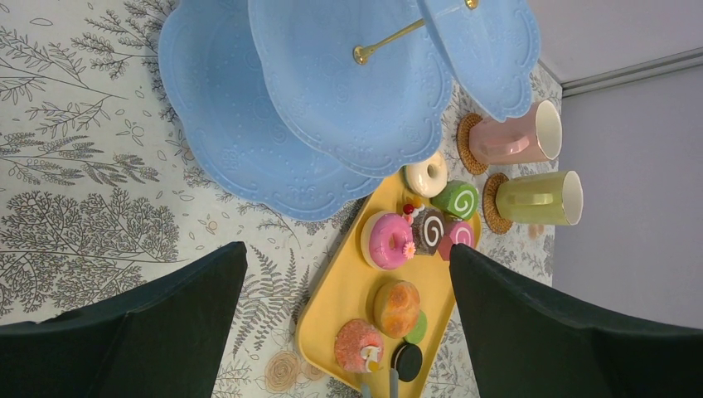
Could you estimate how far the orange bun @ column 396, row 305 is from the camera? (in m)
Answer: 0.403 m
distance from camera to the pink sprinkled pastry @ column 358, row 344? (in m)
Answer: 0.382 m
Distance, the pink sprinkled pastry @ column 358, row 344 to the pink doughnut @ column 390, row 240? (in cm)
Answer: 11.7 cm
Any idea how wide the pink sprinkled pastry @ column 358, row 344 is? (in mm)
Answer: 55 mm
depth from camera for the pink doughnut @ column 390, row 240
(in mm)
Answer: 407 mm
